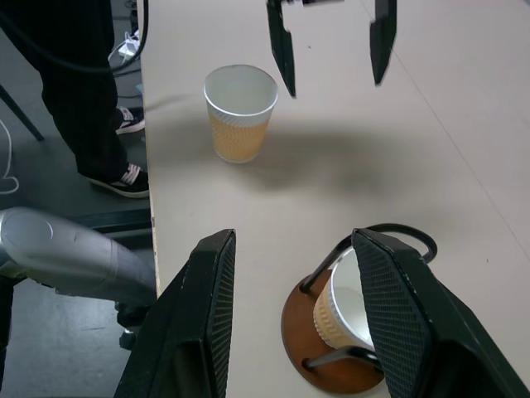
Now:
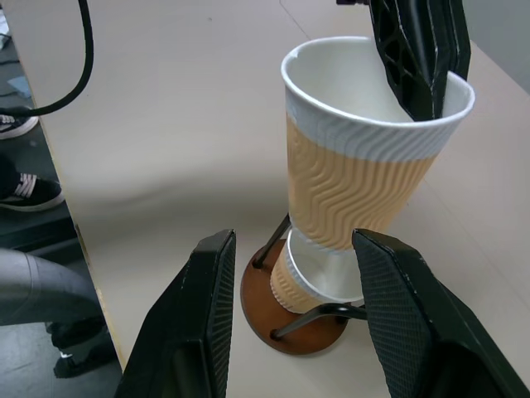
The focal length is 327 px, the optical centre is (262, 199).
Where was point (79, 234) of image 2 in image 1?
[153, 226]
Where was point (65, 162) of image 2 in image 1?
[157, 163]
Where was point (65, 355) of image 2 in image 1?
[128, 331]
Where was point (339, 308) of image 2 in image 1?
[365, 354]
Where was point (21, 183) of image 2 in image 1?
[127, 172]
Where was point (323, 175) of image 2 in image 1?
moved
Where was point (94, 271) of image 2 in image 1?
[160, 261]
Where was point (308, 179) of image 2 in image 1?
moved
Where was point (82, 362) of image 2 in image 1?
hidden
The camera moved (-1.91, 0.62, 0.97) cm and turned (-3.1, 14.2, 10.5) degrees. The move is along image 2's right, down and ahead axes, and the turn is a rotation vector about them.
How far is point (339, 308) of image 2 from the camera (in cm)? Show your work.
Match in image 1: (365, 354)
Lens distortion: small
With the camera's turn undone = (365, 354) rotated by (3.1, -14.2, -10.5) degrees = (303, 313)
Shift in x = 303 - 339 = -36 px
Pixels from centre = 303 - 262 = 41 px
Depth = (focal length * move right - pixels from centre * move ahead) / shift = (327 * (-1.91) - 41 * 0.97) / (-36) = (-624.57 - 39.77) / (-36) = -664.34 / (-36) = 18.5 cm
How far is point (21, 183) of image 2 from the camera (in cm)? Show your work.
Match in image 1: (127, 172)
Lens distortion: small
With the camera's turn undone = (127, 172) rotated by (3.1, -14.2, -10.5) degrees = (13, 186)
Shift in x = 13 - 21 = -8 px, too small to triangulate
Estimated depth ~ 101.3 cm
